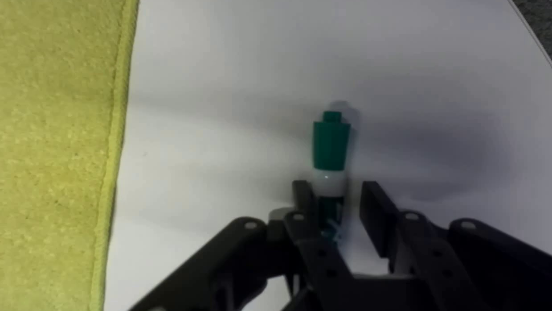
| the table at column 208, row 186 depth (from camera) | 18 centimetres. |
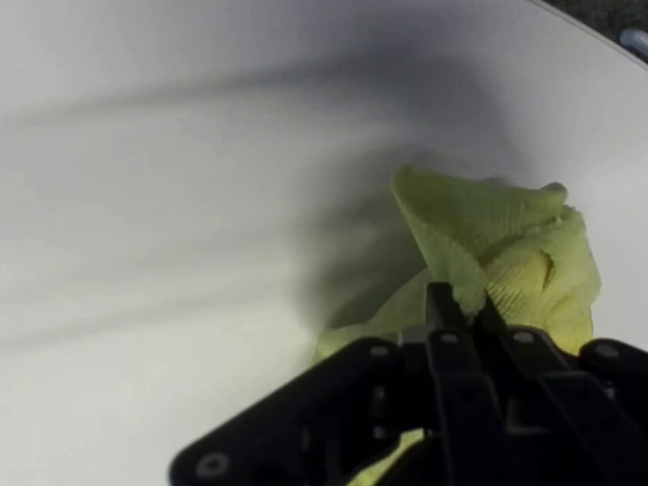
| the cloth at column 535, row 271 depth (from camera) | 17 centimetres. |
